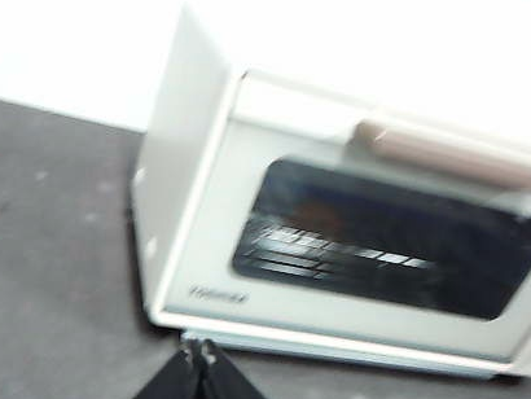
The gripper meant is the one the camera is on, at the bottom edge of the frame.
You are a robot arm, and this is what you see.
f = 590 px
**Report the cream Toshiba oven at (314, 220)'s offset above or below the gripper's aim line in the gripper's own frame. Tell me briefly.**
The gripper should go 0.05 m down.

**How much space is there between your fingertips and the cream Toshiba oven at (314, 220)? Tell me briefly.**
0.27 m, roughly.

